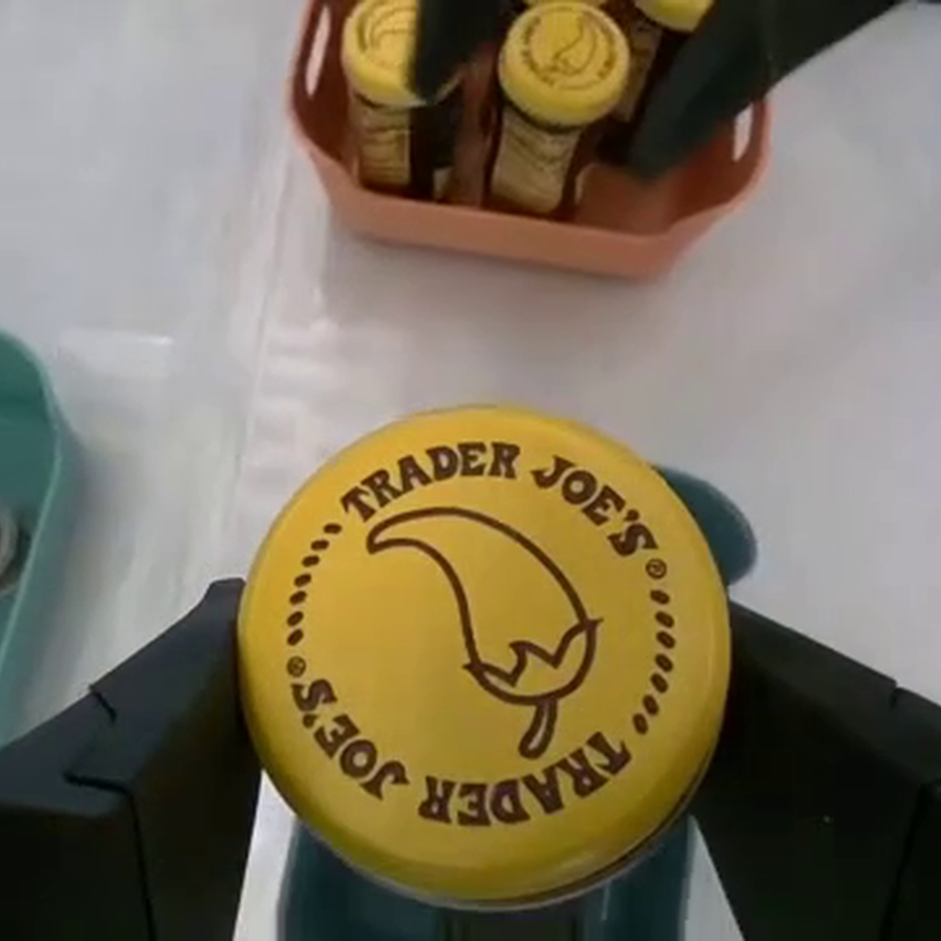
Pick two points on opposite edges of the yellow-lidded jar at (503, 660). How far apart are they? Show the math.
Physical size ≈ 4.7 cm
Edges: (241, 660), (730, 660)
Size in pixels = 730 - 241 = 489 px
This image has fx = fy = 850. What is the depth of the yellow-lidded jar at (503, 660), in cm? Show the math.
Depth = focal length × physical size / size in pixels = 850 × 4.7 / 489 = 8.2 cm
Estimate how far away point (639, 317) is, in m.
0.420
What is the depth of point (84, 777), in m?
0.060
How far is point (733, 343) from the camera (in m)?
0.416
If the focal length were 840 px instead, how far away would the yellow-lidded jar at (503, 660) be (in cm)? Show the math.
Depth = focal length × physical size / size in pixels = 840 × 4.7 / 489 = 8.1 cm
